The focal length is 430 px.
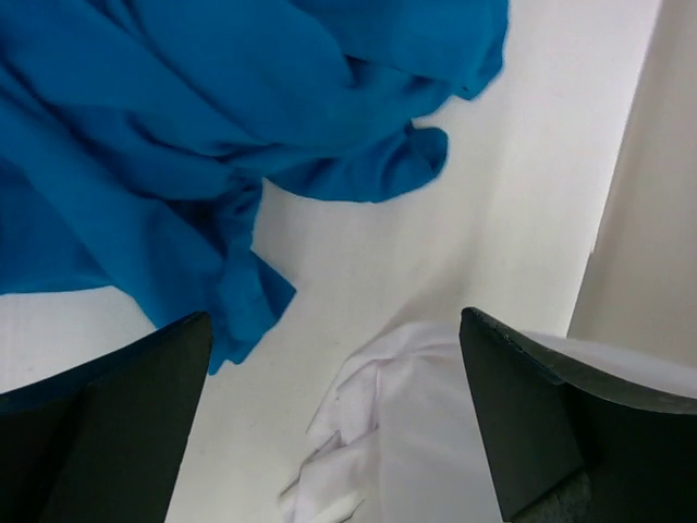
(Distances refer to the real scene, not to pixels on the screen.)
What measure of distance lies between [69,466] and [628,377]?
10.16 inches

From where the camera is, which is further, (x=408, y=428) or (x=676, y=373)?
(x=408, y=428)

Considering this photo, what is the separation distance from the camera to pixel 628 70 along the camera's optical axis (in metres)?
0.46

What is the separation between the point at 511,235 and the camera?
0.42 meters

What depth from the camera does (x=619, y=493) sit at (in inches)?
2.48

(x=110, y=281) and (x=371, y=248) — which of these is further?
(x=371, y=248)

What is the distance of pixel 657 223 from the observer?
49.1 centimetres

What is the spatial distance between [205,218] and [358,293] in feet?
0.45

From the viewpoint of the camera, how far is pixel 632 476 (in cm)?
5.9

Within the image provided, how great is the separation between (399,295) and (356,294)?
0.04m

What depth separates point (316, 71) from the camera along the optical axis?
0.21 metres

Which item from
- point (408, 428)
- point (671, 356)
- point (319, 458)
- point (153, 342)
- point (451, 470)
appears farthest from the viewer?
point (671, 356)

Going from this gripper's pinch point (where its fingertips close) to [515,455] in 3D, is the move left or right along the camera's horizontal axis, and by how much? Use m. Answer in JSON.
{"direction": "right", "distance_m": 0.044}

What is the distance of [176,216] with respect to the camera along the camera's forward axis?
22.9cm

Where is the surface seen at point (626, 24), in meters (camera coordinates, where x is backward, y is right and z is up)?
(-0.435, 0.282, 0.245)

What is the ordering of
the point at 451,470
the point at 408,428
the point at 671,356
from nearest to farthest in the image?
the point at 451,470
the point at 408,428
the point at 671,356

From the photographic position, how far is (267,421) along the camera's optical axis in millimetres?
320

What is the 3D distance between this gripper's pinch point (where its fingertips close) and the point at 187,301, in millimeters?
126

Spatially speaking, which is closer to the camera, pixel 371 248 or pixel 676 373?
pixel 676 373

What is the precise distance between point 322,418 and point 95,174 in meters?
0.24

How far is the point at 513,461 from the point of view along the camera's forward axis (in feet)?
0.34

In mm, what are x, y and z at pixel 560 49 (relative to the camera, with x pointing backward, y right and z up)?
(-389, 191, 196)

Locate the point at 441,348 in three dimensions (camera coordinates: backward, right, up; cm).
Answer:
(-32.1, 6.8, -6.2)

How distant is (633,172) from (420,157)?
1.181 ft

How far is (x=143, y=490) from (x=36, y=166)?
0.16 meters

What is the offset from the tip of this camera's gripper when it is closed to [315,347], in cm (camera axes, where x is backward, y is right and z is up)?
(-17.7, -2.2, -4.3)

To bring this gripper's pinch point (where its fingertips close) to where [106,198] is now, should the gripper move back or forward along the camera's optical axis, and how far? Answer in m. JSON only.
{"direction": "forward", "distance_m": 0.054}
